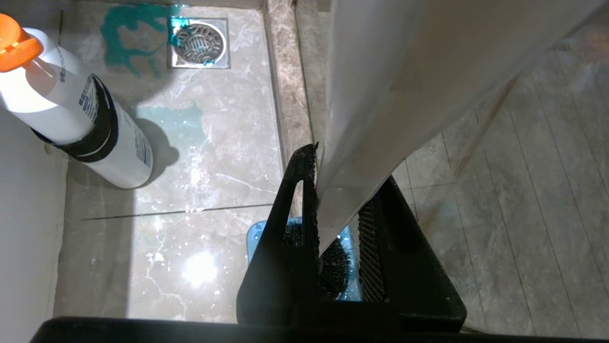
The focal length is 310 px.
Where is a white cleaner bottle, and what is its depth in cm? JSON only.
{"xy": [72, 110], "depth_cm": 24.6}
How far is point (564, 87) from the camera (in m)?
0.664
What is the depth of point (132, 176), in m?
0.397
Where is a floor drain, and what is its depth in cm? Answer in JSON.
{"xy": [198, 42], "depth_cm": 52.4}
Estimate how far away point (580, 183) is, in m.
0.591
